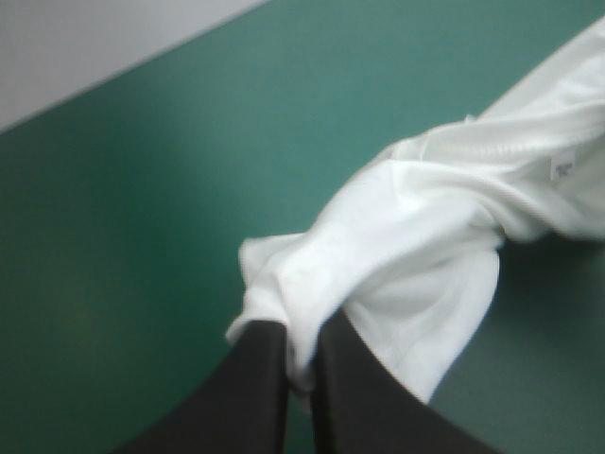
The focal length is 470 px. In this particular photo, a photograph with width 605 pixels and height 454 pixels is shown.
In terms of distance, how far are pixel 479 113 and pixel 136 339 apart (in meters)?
0.43

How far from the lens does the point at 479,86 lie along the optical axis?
535mm

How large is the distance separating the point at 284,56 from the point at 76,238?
1.075 ft

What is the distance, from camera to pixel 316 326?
9.8 centimetres

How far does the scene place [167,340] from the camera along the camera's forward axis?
45.9 centimetres

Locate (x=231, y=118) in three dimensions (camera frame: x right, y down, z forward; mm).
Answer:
(-81, -102, 562)

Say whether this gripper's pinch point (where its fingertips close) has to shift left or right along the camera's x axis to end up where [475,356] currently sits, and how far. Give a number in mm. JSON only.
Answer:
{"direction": "right", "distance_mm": 155}

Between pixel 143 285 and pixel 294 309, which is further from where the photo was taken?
pixel 143 285

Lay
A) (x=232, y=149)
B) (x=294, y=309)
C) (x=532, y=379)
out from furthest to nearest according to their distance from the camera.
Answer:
(x=232, y=149)
(x=532, y=379)
(x=294, y=309)

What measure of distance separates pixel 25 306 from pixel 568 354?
1.722ft

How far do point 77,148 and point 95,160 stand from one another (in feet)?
0.10

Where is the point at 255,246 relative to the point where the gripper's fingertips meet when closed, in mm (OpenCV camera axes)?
(-46, 13, 365)

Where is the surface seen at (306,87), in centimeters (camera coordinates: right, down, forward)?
(1.0, -14.1, 56.6)

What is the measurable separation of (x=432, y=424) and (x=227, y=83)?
0.56 metres

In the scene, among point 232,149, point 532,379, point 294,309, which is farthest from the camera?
point 232,149

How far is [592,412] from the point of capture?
1.279ft

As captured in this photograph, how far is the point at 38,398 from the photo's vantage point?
0.45m

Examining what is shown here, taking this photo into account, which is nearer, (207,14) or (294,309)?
(294,309)

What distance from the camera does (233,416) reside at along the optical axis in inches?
2.64

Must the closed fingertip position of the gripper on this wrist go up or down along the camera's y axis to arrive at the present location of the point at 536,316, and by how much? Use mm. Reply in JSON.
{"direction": "down", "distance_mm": 69}

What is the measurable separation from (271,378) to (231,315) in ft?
1.30

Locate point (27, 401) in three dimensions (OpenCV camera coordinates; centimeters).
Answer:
(-25.9, 18.9, 45.1)

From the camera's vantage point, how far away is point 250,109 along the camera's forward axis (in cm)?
56.4

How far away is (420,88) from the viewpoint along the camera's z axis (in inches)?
21.43

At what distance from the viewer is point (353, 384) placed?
0.08m

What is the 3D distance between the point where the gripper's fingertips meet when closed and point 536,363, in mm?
370

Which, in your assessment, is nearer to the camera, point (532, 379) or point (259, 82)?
point (532, 379)
